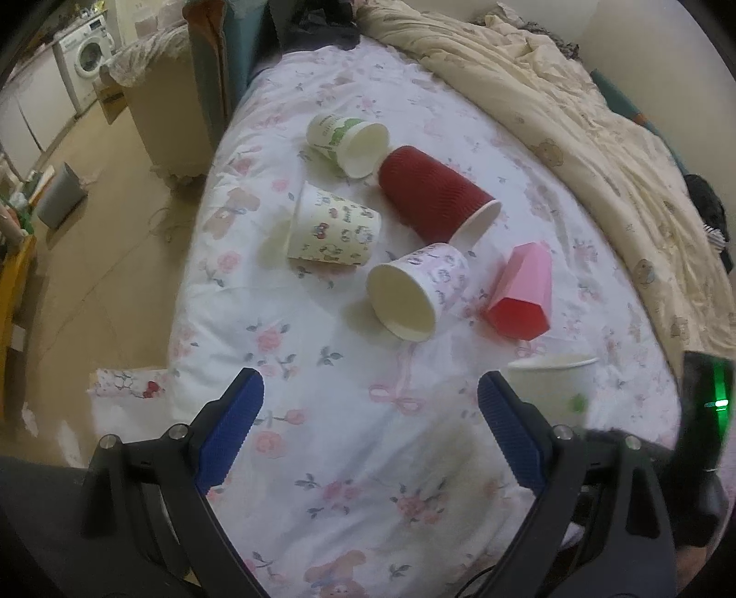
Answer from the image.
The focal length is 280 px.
I need the depth offset of the crumpled beige duvet at (575, 106) relative to the cartoon-print cup at (334, 230), please. (in millimeters)
325
How much distance separates the camera from the spot at (175, 171) in millimeters?
701
camera to the white-green cup at (347, 140) distance pls
(in millimeters)
269
So how far away from us is the pink faceted cup at (522, 292) in this picture in millimeters?
238
How far off is the floral bedsheet at (345, 460) from whoever took this picture in millimeters?
193
Now determine: the pink-patterned cup at (414, 290) or the dark red ribbed cup at (433, 198), which is farther from the camera?
dark red ribbed cup
what's the real distance the pink-patterned cup at (414, 290) to the crumpled beige duvet at (575, 106)
(in millimeters)
896
I'm wondering how far the dark red ribbed cup at (433, 198) is from the white-green cup at (347, 140). (in millimeters)
111
